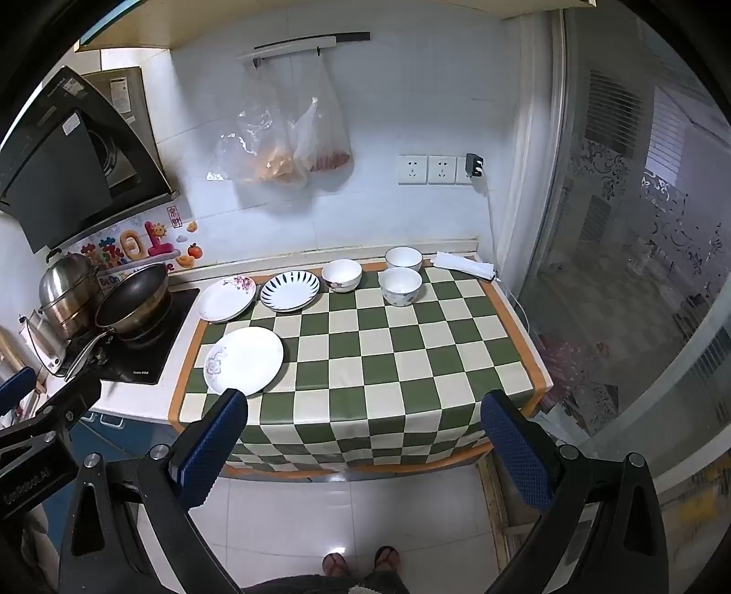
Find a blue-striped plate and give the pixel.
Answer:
(290, 290)

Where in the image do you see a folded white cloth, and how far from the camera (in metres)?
[464,264], 0.834 metres

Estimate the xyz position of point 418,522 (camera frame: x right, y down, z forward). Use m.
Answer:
(0.225, 0.869, 0.912)

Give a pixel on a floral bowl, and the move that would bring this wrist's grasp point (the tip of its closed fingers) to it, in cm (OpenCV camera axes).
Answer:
(341, 274), offset (-6.3, -13.6, 67.0)

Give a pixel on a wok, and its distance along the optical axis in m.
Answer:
(133, 299), 0.730 m

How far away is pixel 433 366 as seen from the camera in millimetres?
600

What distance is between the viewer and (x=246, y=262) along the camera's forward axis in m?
0.89

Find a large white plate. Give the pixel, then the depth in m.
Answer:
[243,361], 0.638 m

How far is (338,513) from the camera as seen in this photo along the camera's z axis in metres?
0.96

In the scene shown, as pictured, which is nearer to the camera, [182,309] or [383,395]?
[383,395]

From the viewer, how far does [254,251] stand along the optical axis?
2.877ft

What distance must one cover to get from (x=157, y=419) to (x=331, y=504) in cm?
81.2

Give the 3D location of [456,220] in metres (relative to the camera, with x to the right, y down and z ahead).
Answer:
(0.298, -0.290, 0.849)

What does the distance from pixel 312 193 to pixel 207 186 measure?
0.33 m

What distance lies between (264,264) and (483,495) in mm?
1278

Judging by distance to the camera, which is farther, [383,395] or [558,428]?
[558,428]

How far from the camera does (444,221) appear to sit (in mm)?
851

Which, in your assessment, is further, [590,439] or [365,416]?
[590,439]

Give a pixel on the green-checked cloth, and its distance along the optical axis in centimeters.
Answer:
[389, 366], 61.1 centimeters

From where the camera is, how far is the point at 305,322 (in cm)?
72.2

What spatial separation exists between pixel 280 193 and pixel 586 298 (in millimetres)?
906

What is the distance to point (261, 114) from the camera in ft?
1.59

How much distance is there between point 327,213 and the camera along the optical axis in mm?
811
